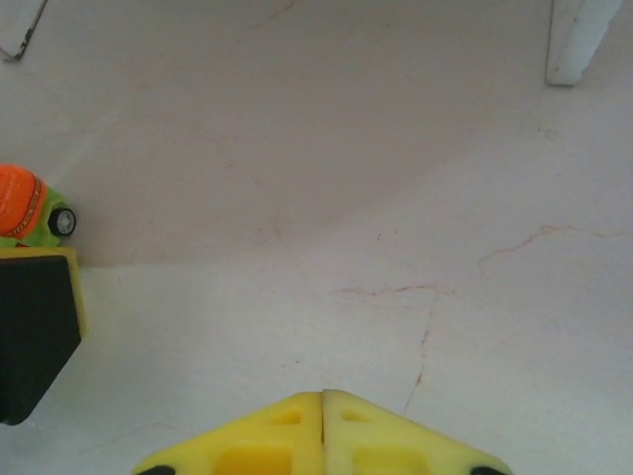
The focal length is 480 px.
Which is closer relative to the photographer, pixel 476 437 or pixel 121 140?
pixel 476 437

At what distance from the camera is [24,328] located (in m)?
0.152

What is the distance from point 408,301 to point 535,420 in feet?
0.196

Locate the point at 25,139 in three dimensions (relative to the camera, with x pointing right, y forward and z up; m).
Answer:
(-0.149, 0.242, 0.050)

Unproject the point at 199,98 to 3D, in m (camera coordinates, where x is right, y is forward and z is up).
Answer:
(-0.057, 0.231, 0.068)

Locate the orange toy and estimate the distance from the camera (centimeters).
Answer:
(9,199), 18.9 centimeters

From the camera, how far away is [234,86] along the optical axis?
9.04 inches

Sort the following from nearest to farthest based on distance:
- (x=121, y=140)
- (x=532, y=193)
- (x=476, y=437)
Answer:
(x=476, y=437) → (x=532, y=193) → (x=121, y=140)

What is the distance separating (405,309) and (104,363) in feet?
0.414

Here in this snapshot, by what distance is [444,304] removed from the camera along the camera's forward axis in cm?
18.0

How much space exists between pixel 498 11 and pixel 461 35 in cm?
2.1

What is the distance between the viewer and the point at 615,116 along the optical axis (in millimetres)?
192

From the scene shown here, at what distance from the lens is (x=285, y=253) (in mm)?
197

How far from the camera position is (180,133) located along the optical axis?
0.226 meters

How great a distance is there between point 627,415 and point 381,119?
0.146m

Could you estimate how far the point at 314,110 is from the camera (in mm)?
217

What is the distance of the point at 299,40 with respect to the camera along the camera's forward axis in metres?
0.232

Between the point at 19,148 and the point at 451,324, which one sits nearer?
the point at 451,324
